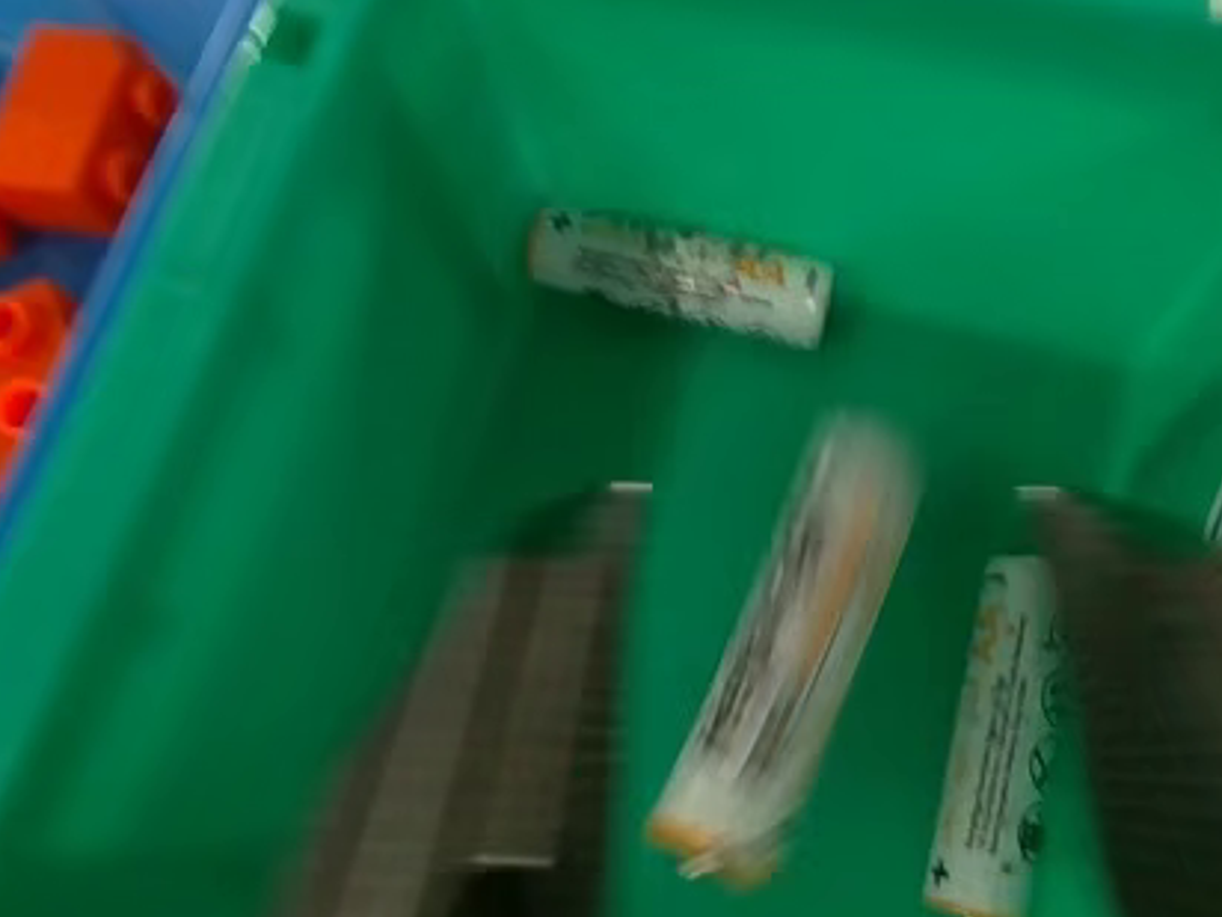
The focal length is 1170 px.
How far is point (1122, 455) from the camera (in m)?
0.184
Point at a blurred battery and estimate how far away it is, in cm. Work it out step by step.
Location: (781, 636)
Edge pixels: (736, 627), (851, 675)
Size in pixels = √((851 - 736)² + (675 - 627)²) = 125 px
True size ≈ 1.8 cm
Distance = focal length · true size / size in pixels = 1170 · 1.8 / 125 = 16.8 cm
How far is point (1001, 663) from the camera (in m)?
0.169
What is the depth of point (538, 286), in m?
0.206
